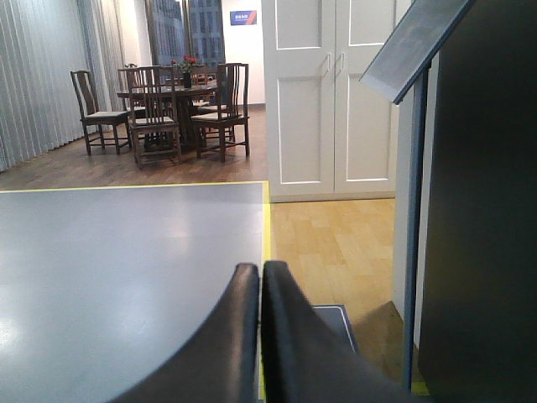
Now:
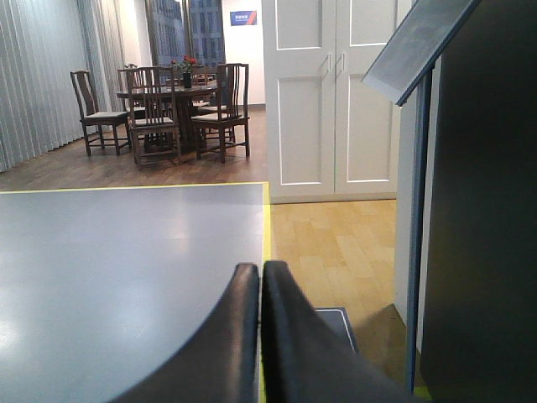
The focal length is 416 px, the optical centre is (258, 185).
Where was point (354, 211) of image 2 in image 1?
[353, 210]
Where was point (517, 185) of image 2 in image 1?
[511, 182]
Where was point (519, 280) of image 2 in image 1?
[514, 274]
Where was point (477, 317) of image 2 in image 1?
[473, 312]
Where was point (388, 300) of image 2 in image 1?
[386, 297]
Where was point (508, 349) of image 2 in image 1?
[504, 343]
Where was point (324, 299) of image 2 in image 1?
[323, 296]
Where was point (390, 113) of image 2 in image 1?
[389, 113]
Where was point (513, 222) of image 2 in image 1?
[507, 218]
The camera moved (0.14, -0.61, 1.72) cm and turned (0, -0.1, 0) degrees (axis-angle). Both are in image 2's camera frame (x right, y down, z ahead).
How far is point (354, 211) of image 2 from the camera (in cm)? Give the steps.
Same point in image 1: (353, 210)
Lens distortion: small
Without the rotation = (353, 210) rotated by (0, 0.1, 0) degrees = (354, 210)
Shift in y = 210 − 211 = -1 px, too small to triangulate
Depth ≈ 269.9 cm
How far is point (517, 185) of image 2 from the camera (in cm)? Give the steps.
Same point in image 1: (511, 182)
Lens distortion: small
Without the rotation = (511, 182) rotated by (0, 0.1, 0) degrees = (512, 182)
Shift in x = 512 − 517 = -5 px, too small to triangulate
Depth ≈ 77.0 cm
